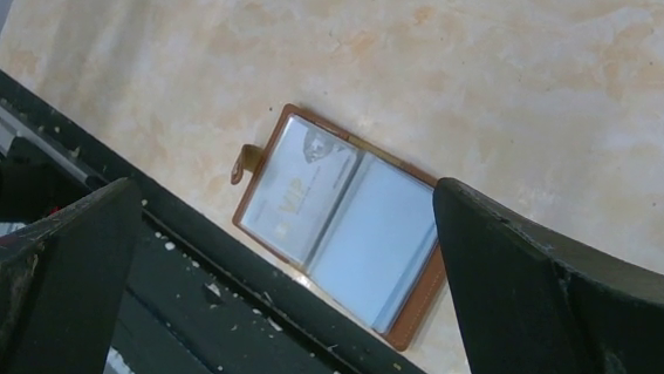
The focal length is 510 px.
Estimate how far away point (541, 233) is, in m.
0.100
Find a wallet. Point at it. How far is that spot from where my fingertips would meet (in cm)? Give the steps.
Where the fingertips would meet: pixel (286, 186), depth: about 14.9 cm
Wallet: pixel (335, 211), depth: about 34.7 cm
Forward = object depth - fingertip depth = 34.7 - 14.9 = 19.8 cm
Right of the fingertips: about 2.8 cm
Down from the fingertips: about 4.5 cm
Total distance = sqrt(forward^2 + right^2 + down^2) = sqrt(19.8^2 + 2.8^2 + 4.5^2) = 20.5 cm
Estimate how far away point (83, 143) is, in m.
0.551
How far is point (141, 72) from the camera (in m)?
0.505
